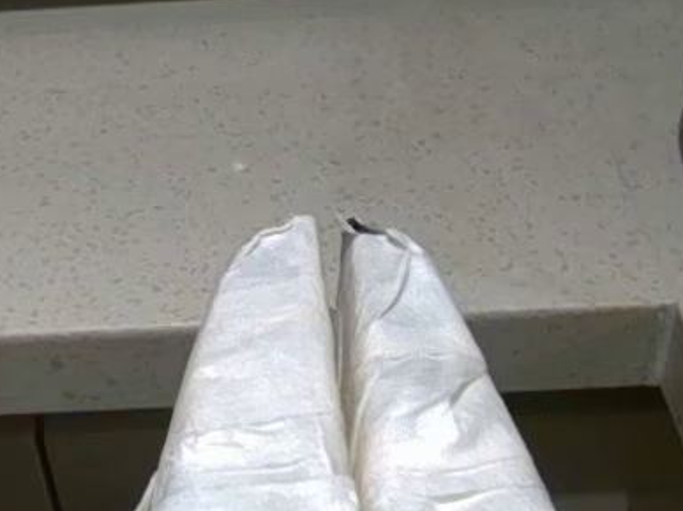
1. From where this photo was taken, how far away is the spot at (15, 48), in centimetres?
51.5 cm.
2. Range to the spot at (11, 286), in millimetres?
389 mm.
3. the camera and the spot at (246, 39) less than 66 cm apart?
Yes.
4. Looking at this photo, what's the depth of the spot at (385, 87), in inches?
19.0 in.
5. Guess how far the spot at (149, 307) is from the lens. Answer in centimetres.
37.8 cm.
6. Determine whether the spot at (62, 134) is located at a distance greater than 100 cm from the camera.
No.
